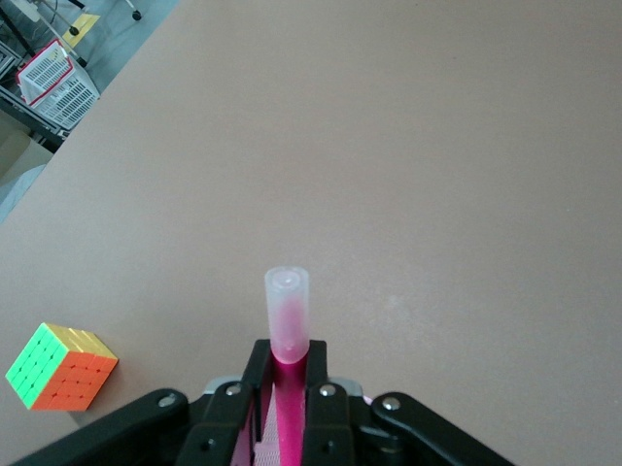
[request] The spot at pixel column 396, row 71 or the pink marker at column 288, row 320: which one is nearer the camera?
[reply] The pink marker at column 288, row 320
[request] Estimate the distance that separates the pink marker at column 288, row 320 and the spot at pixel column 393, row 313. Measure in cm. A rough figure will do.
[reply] Approximately 19 cm
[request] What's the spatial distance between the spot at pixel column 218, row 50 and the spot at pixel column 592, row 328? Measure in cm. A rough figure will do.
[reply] Approximately 57 cm
